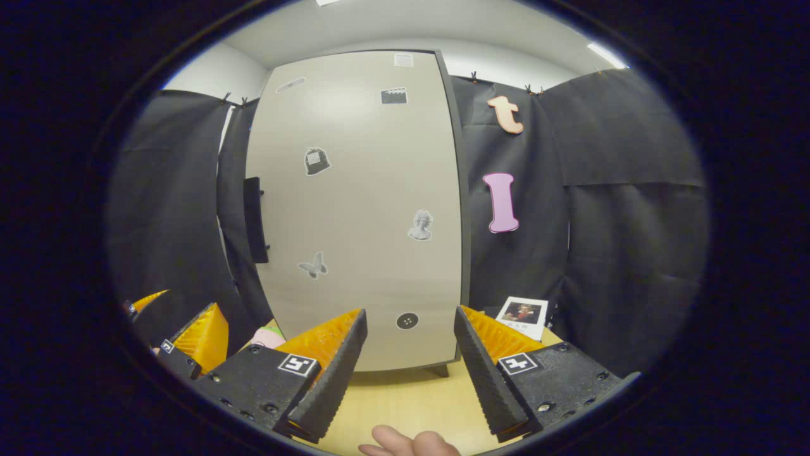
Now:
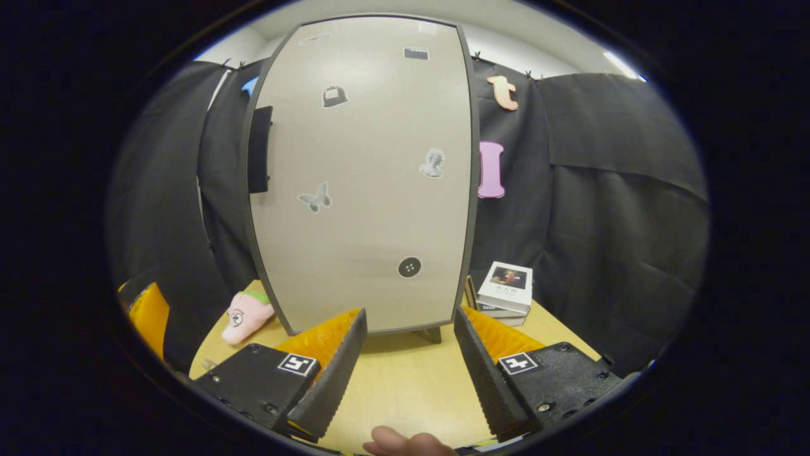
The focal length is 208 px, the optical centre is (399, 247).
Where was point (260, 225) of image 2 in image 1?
[267, 286]
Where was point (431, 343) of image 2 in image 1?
[439, 377]
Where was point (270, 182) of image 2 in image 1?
[270, 251]
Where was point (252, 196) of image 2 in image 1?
[256, 265]
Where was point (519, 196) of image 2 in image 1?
[535, 225]
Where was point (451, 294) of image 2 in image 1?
[452, 343]
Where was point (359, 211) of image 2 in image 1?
[353, 276]
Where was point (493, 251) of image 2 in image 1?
[510, 284]
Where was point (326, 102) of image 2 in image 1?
[310, 169]
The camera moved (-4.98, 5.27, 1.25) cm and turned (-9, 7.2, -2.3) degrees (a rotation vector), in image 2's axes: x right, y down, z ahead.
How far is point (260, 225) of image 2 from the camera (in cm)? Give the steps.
In image 1: (267, 286)
Lens distortion: too large to triangulate
Estimated depth ~ 23.7 cm
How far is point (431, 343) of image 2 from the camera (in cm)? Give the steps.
In image 1: (439, 377)
Lens distortion: too large to triangulate
Estimated depth ~ 48.5 cm
